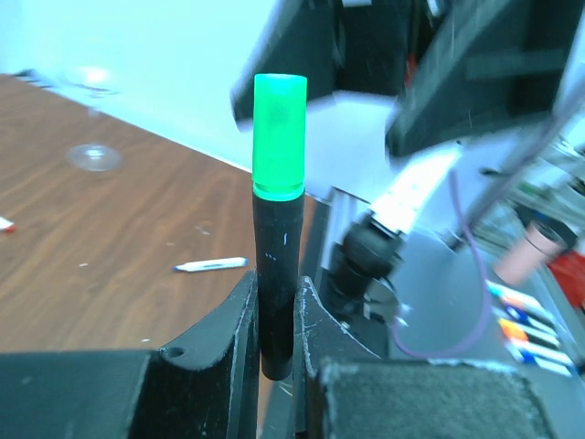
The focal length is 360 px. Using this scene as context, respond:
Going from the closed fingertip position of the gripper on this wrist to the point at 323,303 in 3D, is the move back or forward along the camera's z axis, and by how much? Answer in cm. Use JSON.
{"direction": "back", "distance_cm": 3.7}

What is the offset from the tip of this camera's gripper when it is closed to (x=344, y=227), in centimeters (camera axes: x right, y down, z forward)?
(10.3, -1.4, 59.0)

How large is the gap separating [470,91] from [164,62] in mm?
751

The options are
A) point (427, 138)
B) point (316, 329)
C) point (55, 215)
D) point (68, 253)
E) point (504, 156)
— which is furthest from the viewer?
point (504, 156)

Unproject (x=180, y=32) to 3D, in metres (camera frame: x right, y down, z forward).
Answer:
(-0.230, -0.370, 0.689)

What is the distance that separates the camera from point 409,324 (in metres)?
0.587

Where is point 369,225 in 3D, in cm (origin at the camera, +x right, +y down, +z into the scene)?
(10.1, 0.4, 50.4)

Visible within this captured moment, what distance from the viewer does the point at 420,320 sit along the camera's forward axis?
0.602m

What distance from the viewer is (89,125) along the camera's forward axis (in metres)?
0.698

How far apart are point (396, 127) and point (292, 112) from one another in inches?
1.27

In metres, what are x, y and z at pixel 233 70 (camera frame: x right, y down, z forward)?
(-0.130, -0.304, 0.713)

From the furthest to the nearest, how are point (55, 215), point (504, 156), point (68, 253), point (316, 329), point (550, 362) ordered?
point (504, 156) > point (550, 362) > point (55, 215) > point (68, 253) > point (316, 329)

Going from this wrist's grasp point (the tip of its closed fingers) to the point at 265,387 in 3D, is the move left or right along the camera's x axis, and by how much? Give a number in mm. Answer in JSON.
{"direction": "left", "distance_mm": 32}

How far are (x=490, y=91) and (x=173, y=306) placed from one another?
17.41 inches

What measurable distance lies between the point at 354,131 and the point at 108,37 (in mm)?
541

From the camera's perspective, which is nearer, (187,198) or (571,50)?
(571,50)

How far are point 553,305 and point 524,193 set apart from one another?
56.6 cm

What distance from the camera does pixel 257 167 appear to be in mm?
107

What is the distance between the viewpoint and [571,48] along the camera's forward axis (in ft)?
0.418

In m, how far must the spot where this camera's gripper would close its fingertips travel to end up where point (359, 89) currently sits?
0.120

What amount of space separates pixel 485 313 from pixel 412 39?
647 millimetres

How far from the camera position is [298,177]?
108mm

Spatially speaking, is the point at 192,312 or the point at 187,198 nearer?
the point at 192,312

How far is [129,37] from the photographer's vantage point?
71.5 centimetres

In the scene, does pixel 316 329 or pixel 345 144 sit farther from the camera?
pixel 345 144

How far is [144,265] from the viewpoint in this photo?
50.0 cm

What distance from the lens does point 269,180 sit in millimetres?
106
